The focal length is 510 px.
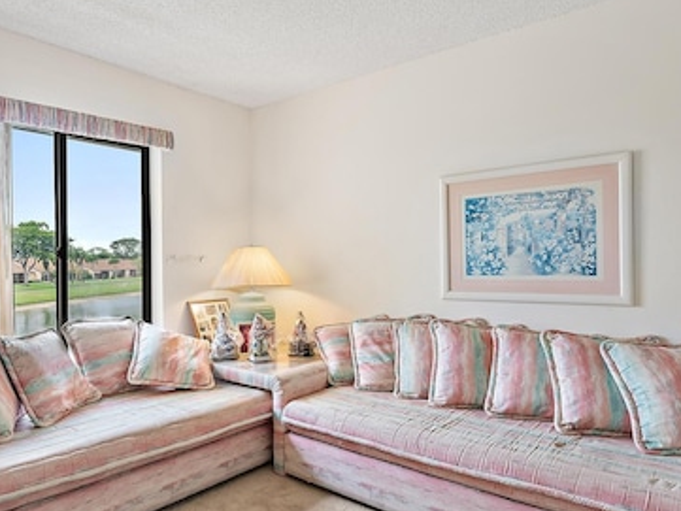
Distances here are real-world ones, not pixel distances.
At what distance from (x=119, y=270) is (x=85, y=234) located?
347 millimetres

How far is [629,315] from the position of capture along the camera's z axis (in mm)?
2705

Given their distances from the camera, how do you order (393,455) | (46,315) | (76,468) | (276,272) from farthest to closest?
(276,272), (46,315), (393,455), (76,468)

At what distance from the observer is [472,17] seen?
2.81m

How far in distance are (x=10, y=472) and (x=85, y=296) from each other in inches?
59.7

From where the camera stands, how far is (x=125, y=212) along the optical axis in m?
3.35

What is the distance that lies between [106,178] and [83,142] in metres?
0.27

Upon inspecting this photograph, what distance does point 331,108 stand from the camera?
3.69m

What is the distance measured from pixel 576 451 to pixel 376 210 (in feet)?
6.05

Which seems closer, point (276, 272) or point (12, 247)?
point (12, 247)

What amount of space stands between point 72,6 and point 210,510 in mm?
2544

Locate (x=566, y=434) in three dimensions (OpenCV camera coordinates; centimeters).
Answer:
(95, 77, 235)

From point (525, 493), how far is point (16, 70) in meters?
3.20

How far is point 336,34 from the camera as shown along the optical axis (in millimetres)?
2885

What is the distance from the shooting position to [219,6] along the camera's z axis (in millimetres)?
2469

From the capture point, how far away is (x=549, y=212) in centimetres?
288

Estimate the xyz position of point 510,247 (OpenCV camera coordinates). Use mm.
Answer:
(904, -39, 2987)

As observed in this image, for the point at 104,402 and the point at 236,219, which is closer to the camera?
the point at 104,402

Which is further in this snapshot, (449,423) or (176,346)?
(176,346)

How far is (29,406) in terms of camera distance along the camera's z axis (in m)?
2.17

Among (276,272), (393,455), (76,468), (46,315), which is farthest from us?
(276,272)

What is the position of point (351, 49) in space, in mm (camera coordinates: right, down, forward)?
(41, -1221, 3105)

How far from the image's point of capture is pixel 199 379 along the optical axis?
2.88m
